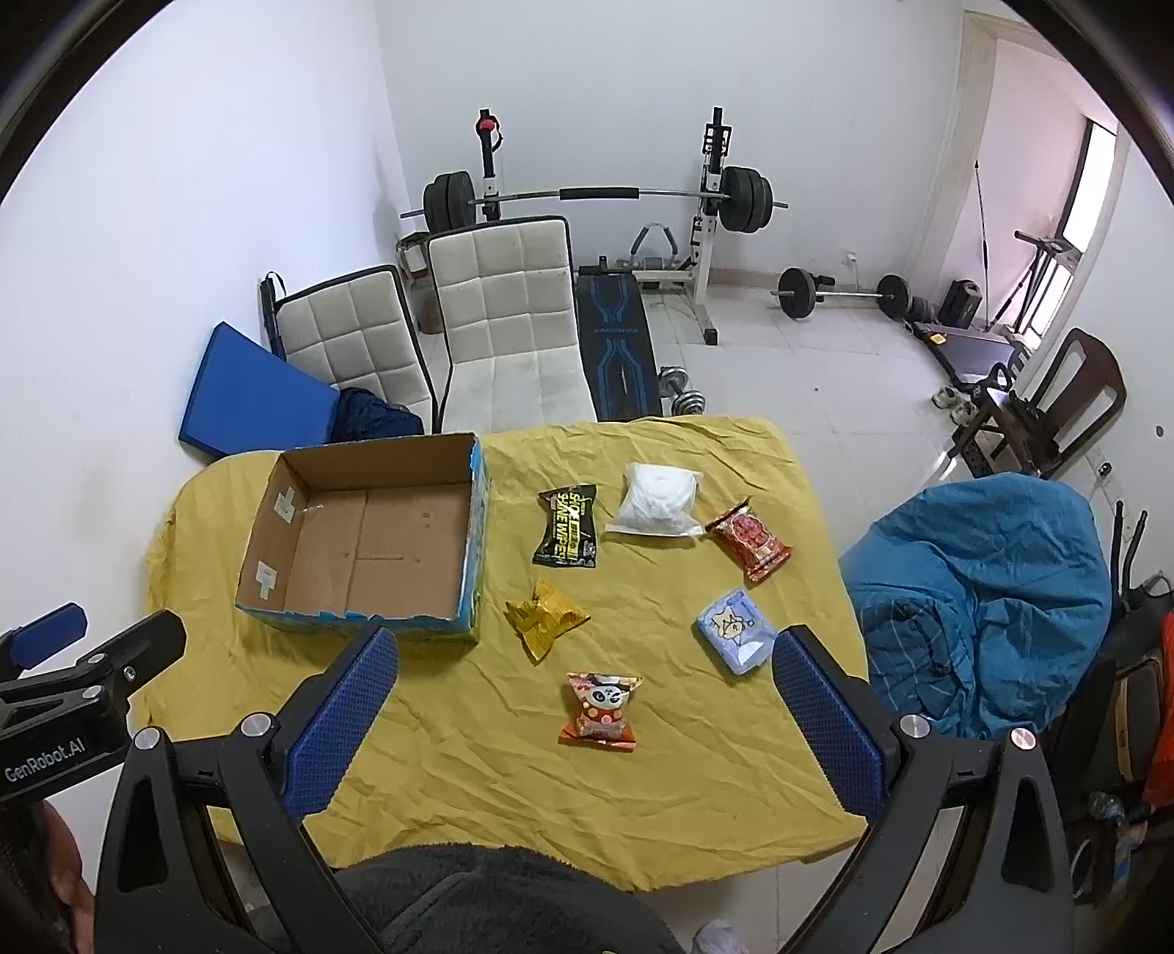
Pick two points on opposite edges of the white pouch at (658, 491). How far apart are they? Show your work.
Actual span: about 9.7 cm
Endpoints: (654, 536), (662, 465)
Apparent span = sqrt((662 - 654)^2 + (536 - 465)^2) = 71 px
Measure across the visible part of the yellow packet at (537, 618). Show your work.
Actual span: about 7.4 cm
Endpoints: (518, 636), (564, 595)
Apparent span = sqrt((564 - 518)^2 + (636 - 595)^2) = 62 px
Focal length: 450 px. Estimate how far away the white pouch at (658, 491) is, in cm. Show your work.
Distance = focal length * actual span / apparent span = 450 * 9.7 / 71 = 61.5 cm
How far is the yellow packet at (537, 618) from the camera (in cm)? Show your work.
Distance = focal length * actual span / apparent span = 450 * 7.4 / 62 = 53.7 cm
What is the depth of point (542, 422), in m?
1.116
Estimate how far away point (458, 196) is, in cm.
144.7
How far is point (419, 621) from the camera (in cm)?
44.1
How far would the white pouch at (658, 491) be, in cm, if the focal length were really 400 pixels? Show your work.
Distance = focal length * actual span / apparent span = 400 * 9.7 / 71 = 54.6 cm
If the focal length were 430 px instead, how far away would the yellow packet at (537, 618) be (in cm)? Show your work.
Distance = focal length * actual span / apparent span = 430 * 7.4 / 62 = 51.3 cm
